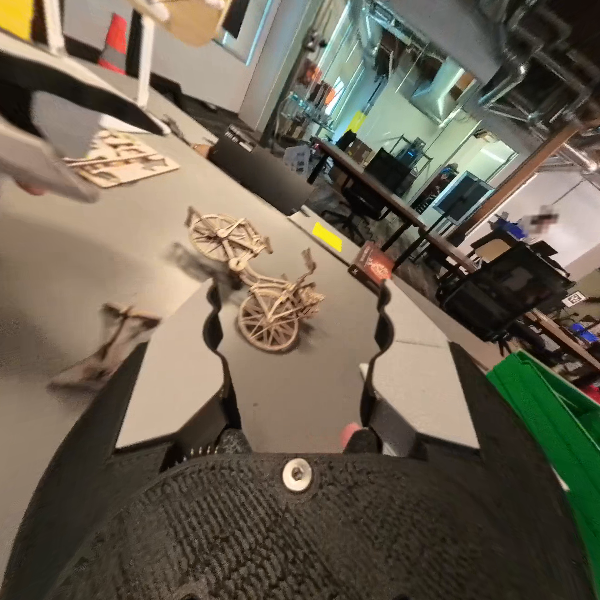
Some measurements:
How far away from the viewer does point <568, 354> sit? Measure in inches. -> 176.9 in
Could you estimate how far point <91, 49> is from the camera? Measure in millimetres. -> 1245 mm
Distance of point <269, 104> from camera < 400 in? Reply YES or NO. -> YES
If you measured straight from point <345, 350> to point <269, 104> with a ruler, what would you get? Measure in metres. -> 5.582 m
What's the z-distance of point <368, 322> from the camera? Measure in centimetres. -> 41.3 cm
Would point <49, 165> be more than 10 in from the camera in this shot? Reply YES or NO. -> NO
